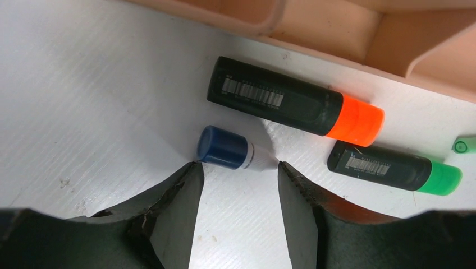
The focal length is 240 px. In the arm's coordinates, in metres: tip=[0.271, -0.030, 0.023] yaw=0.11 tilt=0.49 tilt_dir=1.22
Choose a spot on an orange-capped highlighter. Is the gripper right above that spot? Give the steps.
Orange-capped highlighter: pixel (250, 89)
Where the gripper would land: (238, 167)
Offset right in the picture ≈ 0.005 m
Offset up in the picture ≈ 0.050 m
Picture right, in the arm's axes = (cos(yaw), sin(yaw)) = (cos(0.11), sin(0.11)) = (0.994, 0.110)
Picture up, in the arm's axes = (-sin(yaw), cos(yaw)) = (-0.110, 0.994)
Move = offset right × picture right + offset up × picture up = 0.005 × (0.994, 0.110) + 0.050 × (-0.110, 0.994) = (-0.001, 0.050) m
Target = tip + move = (0.271, -0.030) + (-0.001, 0.050) = (0.270, 0.020) m
Distance to move = √((-0.001)² + 0.050²) = 0.050 m
Lined up (within 0.02 m)? 0.050 ≥ 0.02, so no
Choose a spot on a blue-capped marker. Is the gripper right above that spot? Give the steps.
Blue-capped marker: pixel (225, 149)
Where the gripper would land: (238, 167)
Offset right in the picture ≈ -0.009 m
Offset up in the picture ≈ 0.018 m
Picture right, in the arm's axes = (cos(yaw), sin(yaw)) = (cos(0.11), sin(0.11)) = (0.994, 0.110)
Picture up, in the arm's axes = (-sin(yaw), cos(yaw)) = (-0.110, 0.994)
Move = offset right × picture right + offset up × picture up = -0.009 × (0.994, 0.110) + 0.018 × (-0.110, 0.994) = (-0.011, 0.017) m
Target = tip + move = (0.271, -0.030) + (-0.011, 0.017) = (0.260, -0.013) m
Distance to move = √((-0.011)² + 0.017²) = 0.02025 m
Lined up (within 0.02 m)? 0.02025 ≥ 0.02, so no
